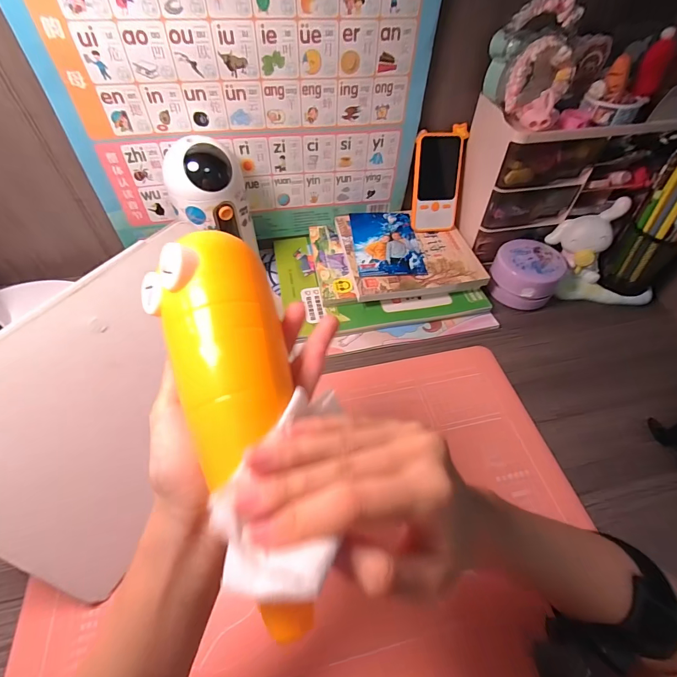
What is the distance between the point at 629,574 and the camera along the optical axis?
8.43 inches

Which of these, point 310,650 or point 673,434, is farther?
point 673,434

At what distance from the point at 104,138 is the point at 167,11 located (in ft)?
0.464

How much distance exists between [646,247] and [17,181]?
28.64 inches

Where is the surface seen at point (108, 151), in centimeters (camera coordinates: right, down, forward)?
(-25.4, -20.6, 40.3)

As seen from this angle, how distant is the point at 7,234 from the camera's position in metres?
0.453

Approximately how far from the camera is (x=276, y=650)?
10.09 inches

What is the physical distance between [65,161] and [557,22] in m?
0.546

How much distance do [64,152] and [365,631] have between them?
1.780 ft

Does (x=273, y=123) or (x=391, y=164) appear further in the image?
(x=391, y=164)

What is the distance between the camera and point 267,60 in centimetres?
36.6

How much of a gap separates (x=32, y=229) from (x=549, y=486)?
65.0 cm

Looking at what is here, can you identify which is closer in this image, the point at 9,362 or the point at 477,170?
the point at 9,362

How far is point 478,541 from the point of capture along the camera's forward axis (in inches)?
7.09

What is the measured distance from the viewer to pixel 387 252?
475 mm

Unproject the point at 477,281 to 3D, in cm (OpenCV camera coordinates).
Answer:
(17.4, -7.1, 45.6)

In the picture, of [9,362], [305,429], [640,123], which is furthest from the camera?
[640,123]

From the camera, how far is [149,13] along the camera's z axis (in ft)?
1.067

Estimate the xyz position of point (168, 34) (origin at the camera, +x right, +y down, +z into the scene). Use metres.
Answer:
(-0.158, -0.282, 0.337)

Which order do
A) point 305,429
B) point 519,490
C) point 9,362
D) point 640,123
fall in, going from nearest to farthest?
1. point 305,429
2. point 9,362
3. point 519,490
4. point 640,123

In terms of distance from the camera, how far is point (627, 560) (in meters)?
0.222

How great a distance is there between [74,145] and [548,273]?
555 mm

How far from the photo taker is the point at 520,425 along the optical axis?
374 mm
